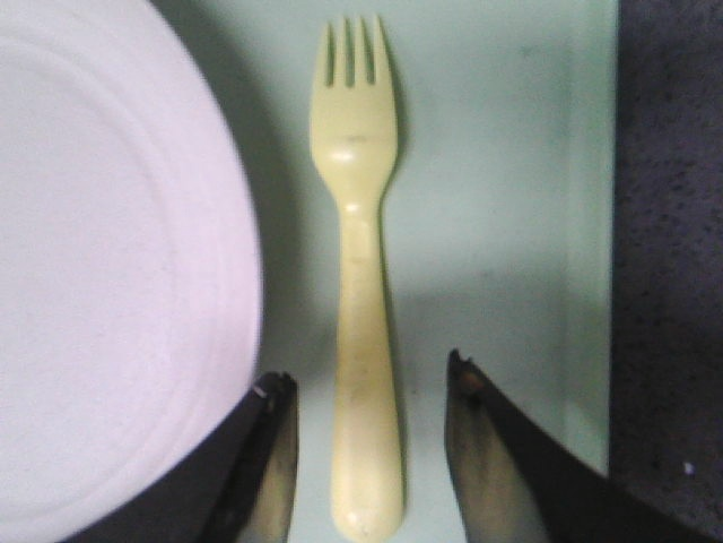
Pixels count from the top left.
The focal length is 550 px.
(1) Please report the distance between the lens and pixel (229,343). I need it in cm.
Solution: 16.6 centimeters.
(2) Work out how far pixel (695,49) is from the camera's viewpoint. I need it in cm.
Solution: 16.2 centimeters.
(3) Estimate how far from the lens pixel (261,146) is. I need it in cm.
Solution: 17.9 centimeters.
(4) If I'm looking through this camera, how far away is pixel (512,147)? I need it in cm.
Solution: 16.7 centimeters.
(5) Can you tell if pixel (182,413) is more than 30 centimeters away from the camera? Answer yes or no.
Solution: No.
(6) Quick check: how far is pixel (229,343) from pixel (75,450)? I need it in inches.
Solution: 2.8 inches.
